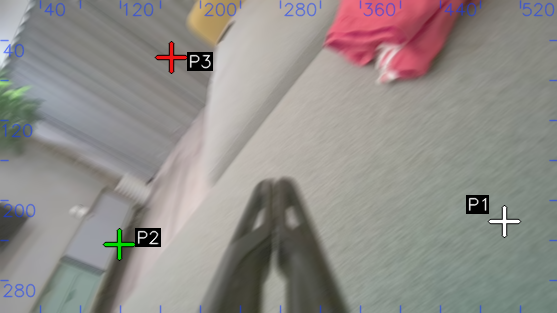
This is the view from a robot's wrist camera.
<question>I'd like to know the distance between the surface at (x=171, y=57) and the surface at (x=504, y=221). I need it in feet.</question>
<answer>13.1 ft.</answer>
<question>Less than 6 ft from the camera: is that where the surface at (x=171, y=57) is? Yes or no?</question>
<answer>No.</answer>
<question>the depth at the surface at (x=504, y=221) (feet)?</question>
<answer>0.4 ft.</answer>
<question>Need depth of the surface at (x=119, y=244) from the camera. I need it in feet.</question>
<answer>8.7 ft.</answer>
